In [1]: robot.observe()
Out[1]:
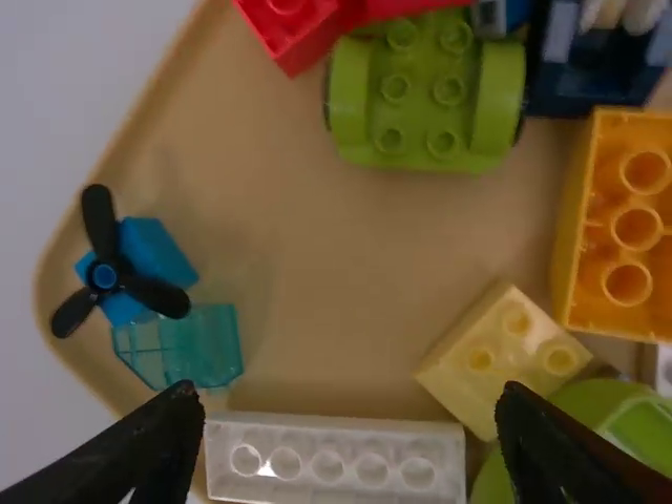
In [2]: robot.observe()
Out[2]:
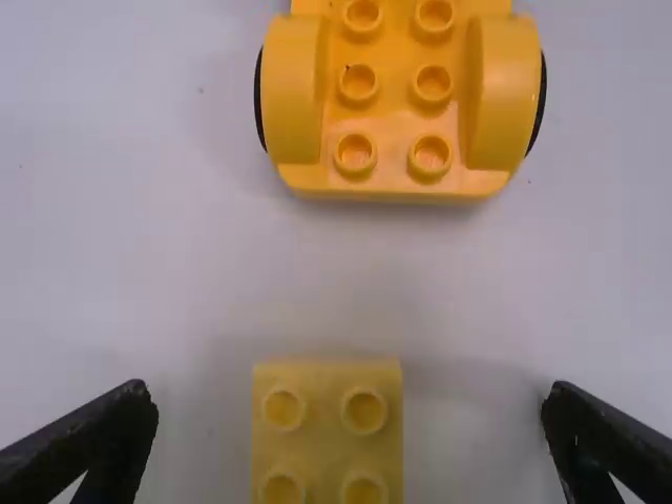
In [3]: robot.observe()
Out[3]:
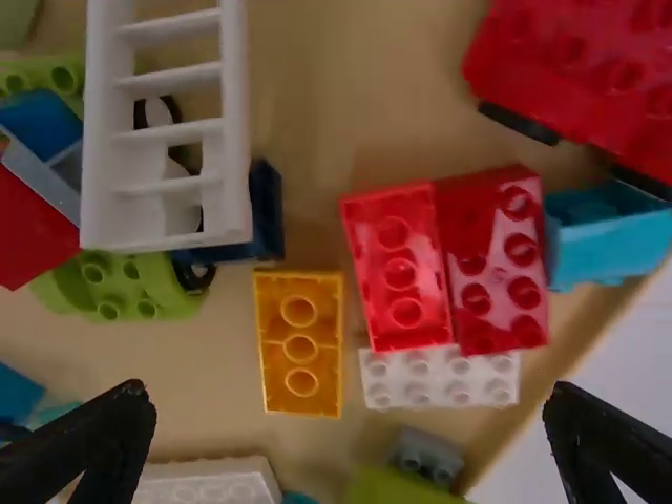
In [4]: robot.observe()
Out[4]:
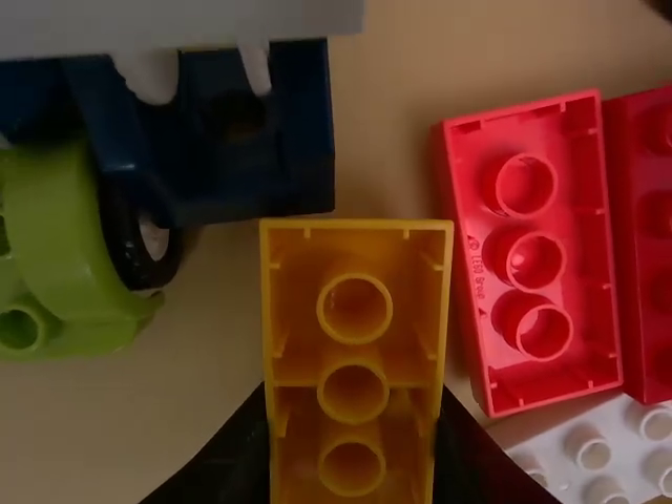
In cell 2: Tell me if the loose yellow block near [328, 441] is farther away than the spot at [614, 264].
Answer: no
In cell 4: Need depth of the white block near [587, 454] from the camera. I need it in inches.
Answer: 3.9 in
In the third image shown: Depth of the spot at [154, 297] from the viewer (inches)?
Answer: 5.8 in
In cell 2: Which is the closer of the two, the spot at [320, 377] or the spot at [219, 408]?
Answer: the spot at [320, 377]
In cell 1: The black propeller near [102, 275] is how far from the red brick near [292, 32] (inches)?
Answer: 4.4 in
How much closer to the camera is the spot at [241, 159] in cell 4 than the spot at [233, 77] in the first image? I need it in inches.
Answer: 3.8 in
